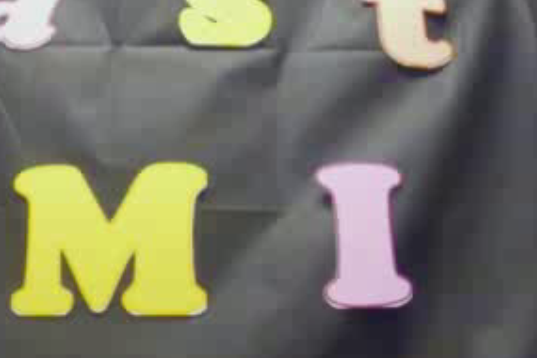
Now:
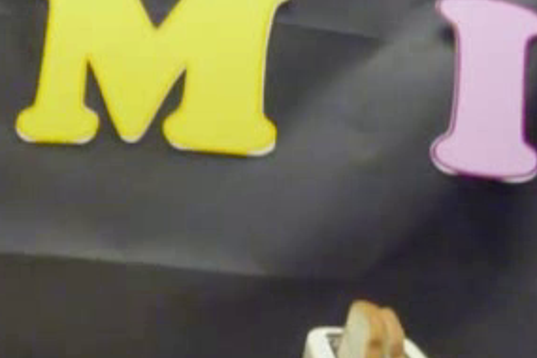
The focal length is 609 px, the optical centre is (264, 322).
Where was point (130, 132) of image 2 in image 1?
[98, 305]
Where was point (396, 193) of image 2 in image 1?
[305, 329]
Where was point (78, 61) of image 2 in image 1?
[53, 250]
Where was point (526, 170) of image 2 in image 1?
[402, 296]
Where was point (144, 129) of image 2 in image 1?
[107, 301]
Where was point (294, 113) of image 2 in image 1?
[219, 279]
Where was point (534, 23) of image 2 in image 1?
[393, 176]
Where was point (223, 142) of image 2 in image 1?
[168, 307]
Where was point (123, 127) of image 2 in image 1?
[91, 301]
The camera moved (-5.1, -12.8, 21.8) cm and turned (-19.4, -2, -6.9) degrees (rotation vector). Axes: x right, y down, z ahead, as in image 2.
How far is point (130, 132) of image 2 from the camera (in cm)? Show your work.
Match in image 1: (98, 305)
Lens distortion: too large to triangulate
Depth ≈ 76.1 cm
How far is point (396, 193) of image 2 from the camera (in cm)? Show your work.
Match in image 1: (305, 329)
Lens distortion: too large to triangulate
Depth ≈ 79.5 cm
